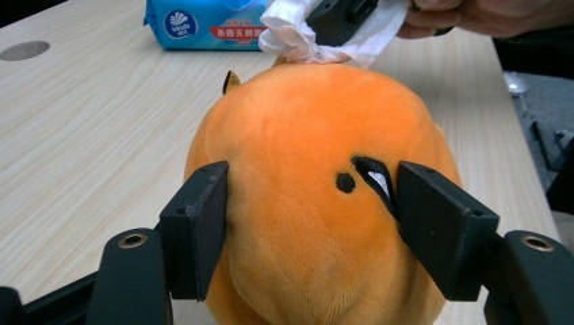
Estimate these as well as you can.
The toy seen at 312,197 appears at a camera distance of 8.3 centimetres.
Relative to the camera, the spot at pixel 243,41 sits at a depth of 31.6 centimetres.
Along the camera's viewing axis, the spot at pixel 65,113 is 25.8 centimetres out.
